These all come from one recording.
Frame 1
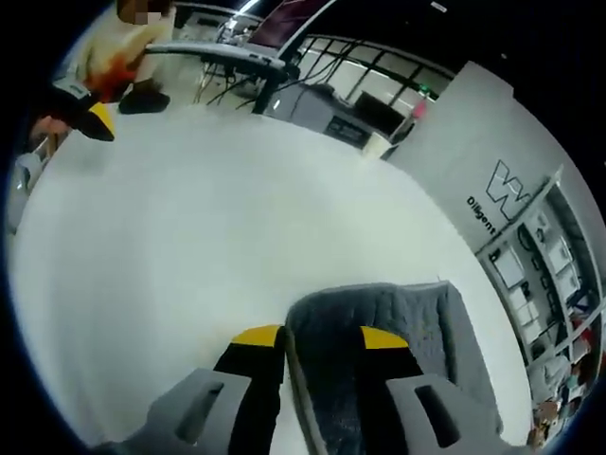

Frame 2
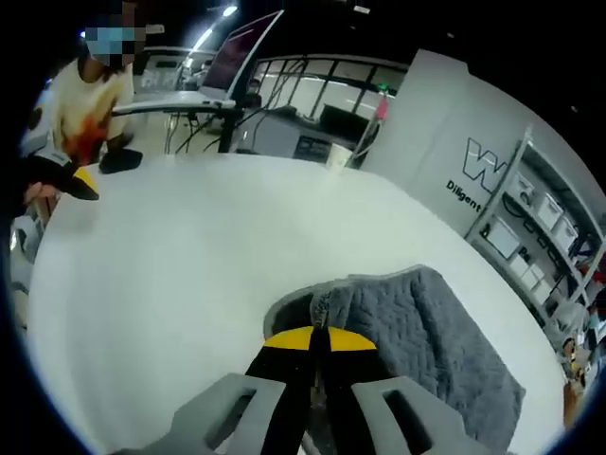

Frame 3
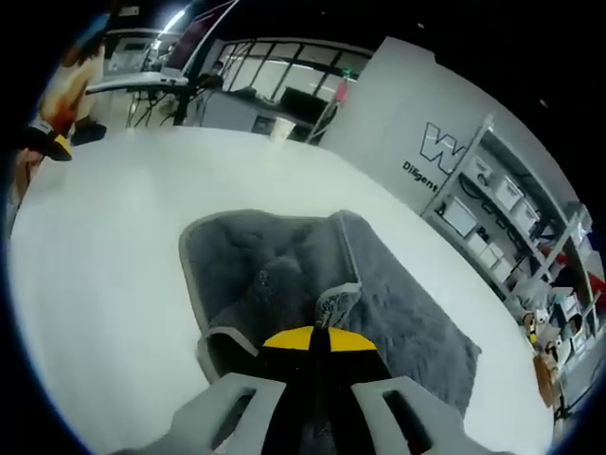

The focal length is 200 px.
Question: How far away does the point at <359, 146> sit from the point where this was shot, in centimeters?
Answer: 235.7 cm.

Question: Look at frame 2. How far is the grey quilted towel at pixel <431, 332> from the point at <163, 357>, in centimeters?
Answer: 26.7 cm.

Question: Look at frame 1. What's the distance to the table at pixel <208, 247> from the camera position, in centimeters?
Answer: 13.6 cm.

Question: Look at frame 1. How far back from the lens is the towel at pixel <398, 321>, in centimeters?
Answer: 14.3 cm.

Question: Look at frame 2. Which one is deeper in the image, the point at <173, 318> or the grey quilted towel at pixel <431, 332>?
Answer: The grey quilted towel at pixel <431, 332>.

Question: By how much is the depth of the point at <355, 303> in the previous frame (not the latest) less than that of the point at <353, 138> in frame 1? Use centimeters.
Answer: 188.8 cm.

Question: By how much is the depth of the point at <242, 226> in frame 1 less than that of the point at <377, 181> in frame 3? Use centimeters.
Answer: 229.2 cm.

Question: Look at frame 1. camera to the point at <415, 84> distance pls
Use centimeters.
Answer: 233.4 cm.

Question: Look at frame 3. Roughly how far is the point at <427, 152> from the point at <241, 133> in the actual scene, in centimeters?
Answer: 230.7 cm.

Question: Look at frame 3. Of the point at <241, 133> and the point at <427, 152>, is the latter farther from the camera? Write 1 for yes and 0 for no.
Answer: 1

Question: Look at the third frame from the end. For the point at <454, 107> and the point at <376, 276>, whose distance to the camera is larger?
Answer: The point at <454, 107>.

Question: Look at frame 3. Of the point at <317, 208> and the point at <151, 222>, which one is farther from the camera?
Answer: The point at <317, 208>.

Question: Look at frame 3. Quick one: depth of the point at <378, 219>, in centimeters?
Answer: 49.3 cm.

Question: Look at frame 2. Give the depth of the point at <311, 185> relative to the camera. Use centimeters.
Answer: 45.7 cm.

